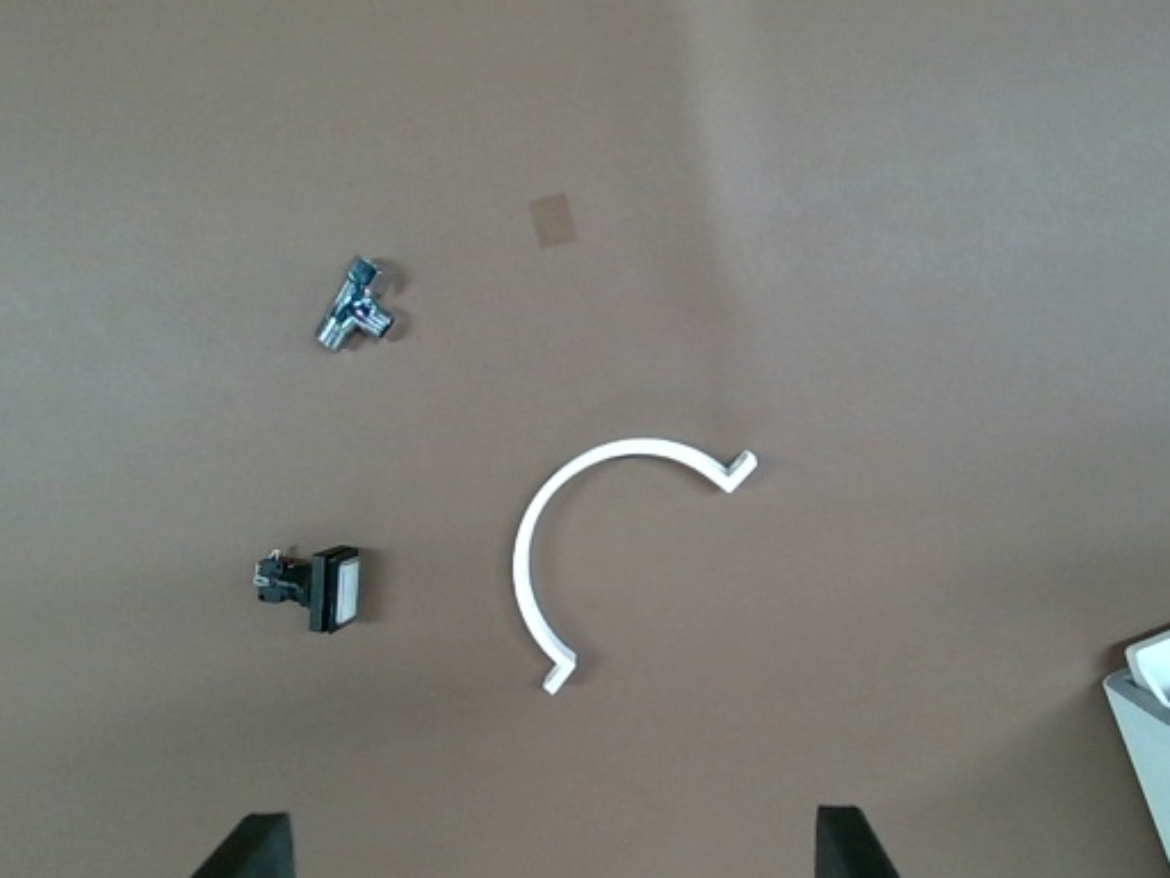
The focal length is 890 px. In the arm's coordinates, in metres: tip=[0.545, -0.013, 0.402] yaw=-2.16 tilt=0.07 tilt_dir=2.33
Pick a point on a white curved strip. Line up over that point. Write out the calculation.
White curved strip: at (726, 477)
Going straight down, the gripper lands at: (607, 493)
Error right in the picture ≈ 0.074 m
Error up in the picture ≈ 0.011 m
Picture right, in the arm's axes = (cos(yaw), sin(yaw)) = (cos(-2.16), sin(-2.16)) = (-0.556, -0.831)
Picture up, in the arm's axes = (-sin(yaw), cos(yaw)) = (0.831, -0.556)
Move = error right · picture right + error up · picture up = 0.074 · (-0.556, -0.831) + 0.011 · (0.831, -0.556) = (-0.032, -0.068) m
Goal = tip + move = (0.545, -0.013) + (-0.032, -0.068) = (0.513, -0.081) m
Distance to move = √((-0.032)² + (-0.068)²) = 0.075 m
Lined up before the move (within 0.02 m)? 0.075 ≥ 0.02, so no
